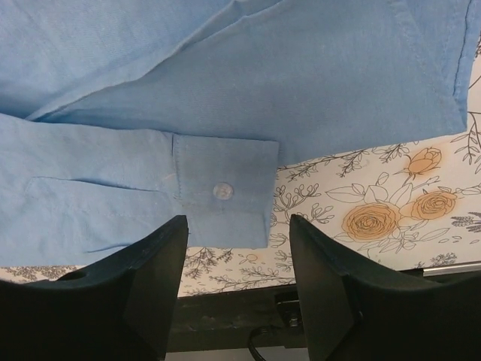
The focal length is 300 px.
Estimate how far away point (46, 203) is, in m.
0.21
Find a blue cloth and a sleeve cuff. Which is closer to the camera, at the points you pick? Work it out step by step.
Blue cloth: pixel (264, 84), depth ≈ 14.8 cm
Sleeve cuff: pixel (226, 176), depth ≈ 18.6 cm
Depths: 14.8 < 18.6
Closer: blue cloth
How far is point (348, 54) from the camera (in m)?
0.13
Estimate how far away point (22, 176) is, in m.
0.19
